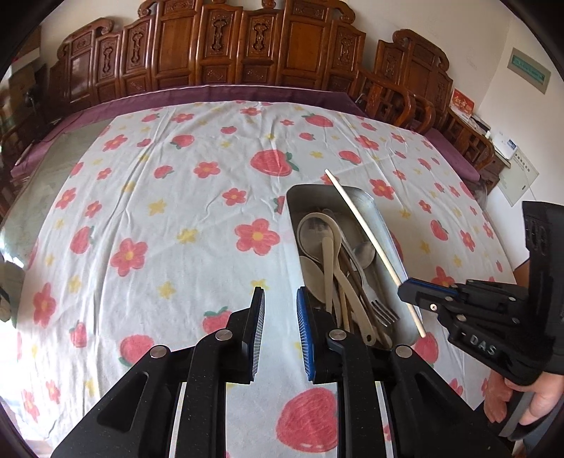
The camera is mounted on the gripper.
How far is it from the spot at x=365, y=331 over to the spot at x=396, y=217? [cm] Reply in plain English.
The spot at x=365, y=331 and the spot at x=396, y=217 sit about 22.1 cm from each other.

Based on this photo, what's the distance between the spot at x=228, y=213 and the spot at x=330, y=223? [cm] Reply in plain English.
The Euclidean distance from the spot at x=228, y=213 to the spot at x=330, y=223 measures 13.5 cm.

What's the distance from my viewpoint to the spot at x=396, y=217? [cm] Reply in plain English.
Measured from the camera, the spot at x=396, y=217 is 33.9 cm away.

Determine whether the spot at x=459, y=265 is positioned at a distance of less than 10 cm from the camera. Reply YES or NO.
NO.

How far from the camera would you say the spot at x=365, y=331 is? [cm] Reply in plain English.
The spot at x=365, y=331 appears at a camera distance of 20.6 cm.

The spot at x=330, y=223 is how far from the camera? [cm] Reply in plain English.
Relative to the camera, the spot at x=330, y=223 sits at a depth of 26.1 cm.

